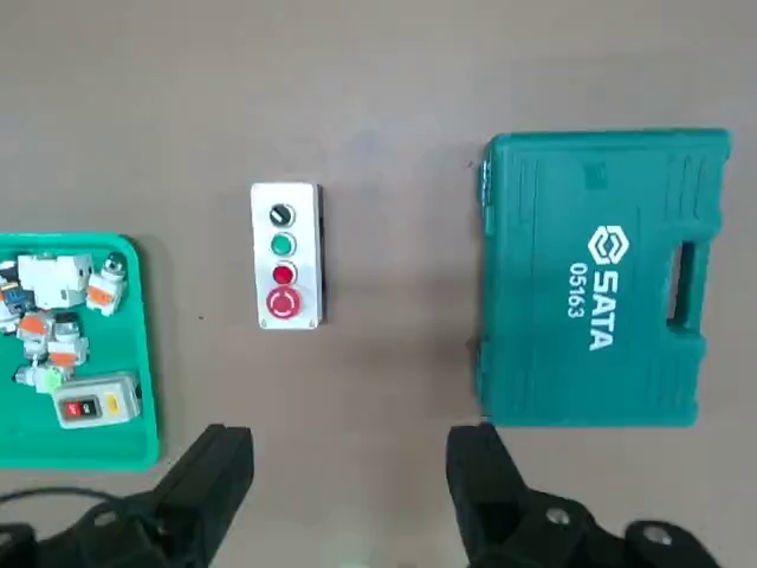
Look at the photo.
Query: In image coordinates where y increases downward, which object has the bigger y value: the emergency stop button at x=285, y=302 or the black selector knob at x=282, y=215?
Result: the emergency stop button
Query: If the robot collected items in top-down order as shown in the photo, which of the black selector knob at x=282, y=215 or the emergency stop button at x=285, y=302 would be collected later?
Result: the emergency stop button
